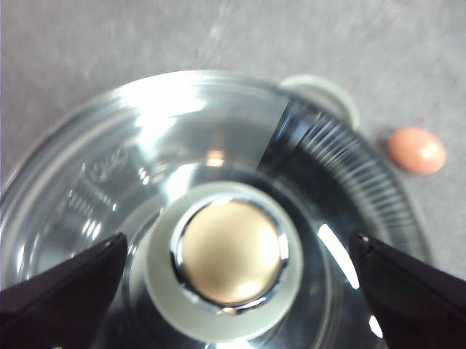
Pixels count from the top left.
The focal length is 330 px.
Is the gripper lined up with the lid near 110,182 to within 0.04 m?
no

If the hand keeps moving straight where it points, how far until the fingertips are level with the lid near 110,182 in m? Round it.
0.09

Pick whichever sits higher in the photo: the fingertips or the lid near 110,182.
the lid near 110,182

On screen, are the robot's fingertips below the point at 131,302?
no

